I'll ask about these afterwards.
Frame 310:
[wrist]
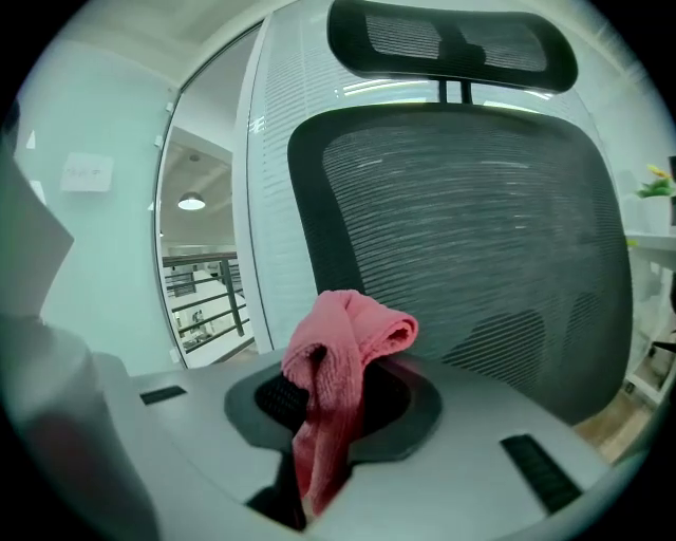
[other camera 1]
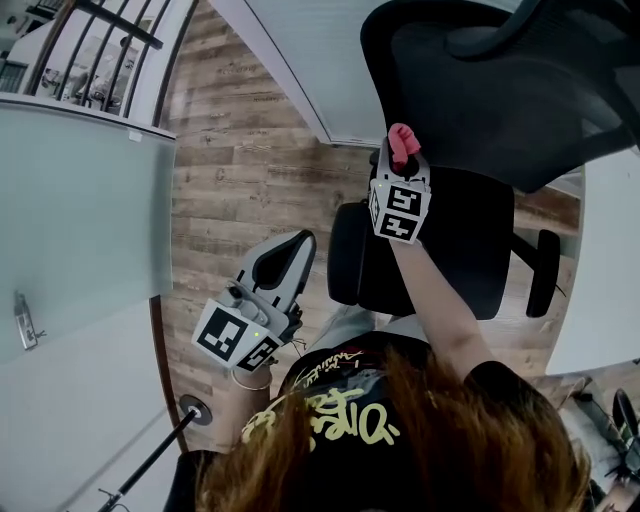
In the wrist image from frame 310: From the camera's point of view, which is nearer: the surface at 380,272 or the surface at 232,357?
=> the surface at 380,272
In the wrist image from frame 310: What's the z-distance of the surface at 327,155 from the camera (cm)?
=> 17.0 cm
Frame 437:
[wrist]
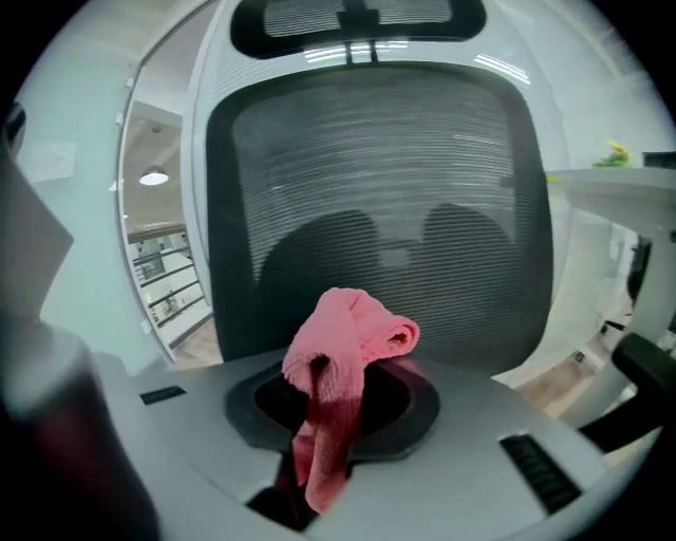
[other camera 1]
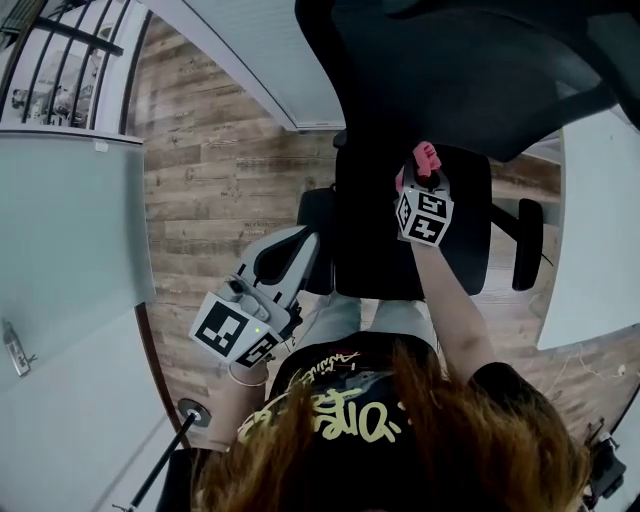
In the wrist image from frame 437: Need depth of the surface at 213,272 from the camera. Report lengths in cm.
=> 16.2 cm
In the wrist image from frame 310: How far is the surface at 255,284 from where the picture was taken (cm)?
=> 33.4 cm
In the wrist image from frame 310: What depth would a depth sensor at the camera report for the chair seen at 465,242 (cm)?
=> 12.7 cm
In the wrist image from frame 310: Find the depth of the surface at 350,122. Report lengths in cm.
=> 16.6 cm
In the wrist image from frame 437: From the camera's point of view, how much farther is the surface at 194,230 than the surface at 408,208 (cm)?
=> 18.4 cm
